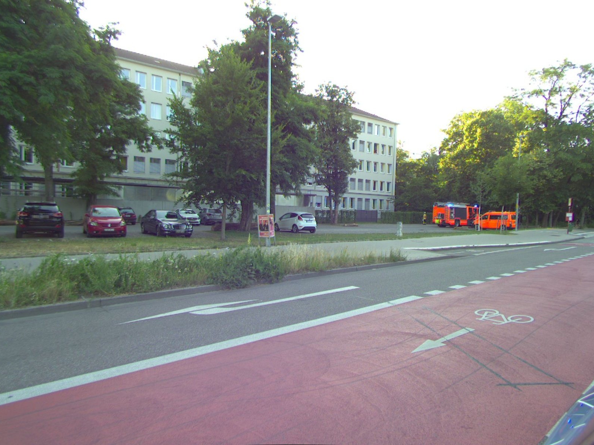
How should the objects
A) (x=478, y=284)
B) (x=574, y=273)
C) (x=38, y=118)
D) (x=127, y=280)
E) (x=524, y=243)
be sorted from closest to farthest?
(x=127, y=280) < (x=478, y=284) < (x=574, y=273) < (x=38, y=118) < (x=524, y=243)

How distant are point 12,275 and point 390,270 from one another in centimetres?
873

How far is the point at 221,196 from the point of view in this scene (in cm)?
1625

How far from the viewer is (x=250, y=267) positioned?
8545mm

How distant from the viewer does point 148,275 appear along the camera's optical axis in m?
7.36

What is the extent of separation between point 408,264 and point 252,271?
5.79m

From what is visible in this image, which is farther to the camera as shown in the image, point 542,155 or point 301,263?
point 542,155

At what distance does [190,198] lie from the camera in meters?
16.3

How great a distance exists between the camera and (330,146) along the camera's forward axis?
42.1 m

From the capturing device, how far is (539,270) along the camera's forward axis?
1059 centimetres

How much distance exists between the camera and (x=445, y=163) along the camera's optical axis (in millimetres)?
74803

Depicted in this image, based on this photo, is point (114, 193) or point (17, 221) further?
point (114, 193)

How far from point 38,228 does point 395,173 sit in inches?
2385

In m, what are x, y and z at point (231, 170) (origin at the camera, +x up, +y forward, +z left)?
(2.25, 16.44, 2.95)

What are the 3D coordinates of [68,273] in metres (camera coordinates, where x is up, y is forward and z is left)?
(-0.89, 6.72, 4.18)

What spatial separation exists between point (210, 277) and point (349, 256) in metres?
4.92

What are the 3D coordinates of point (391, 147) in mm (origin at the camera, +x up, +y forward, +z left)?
(13331, 67864, -17346)

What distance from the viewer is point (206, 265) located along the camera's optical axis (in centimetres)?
847

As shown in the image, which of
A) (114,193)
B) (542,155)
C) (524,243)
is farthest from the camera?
(542,155)

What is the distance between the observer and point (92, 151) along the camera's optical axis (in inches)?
1128

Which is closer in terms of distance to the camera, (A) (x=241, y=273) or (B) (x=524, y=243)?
(A) (x=241, y=273)

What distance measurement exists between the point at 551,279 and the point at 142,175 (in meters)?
42.8

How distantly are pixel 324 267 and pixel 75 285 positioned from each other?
5.72 meters
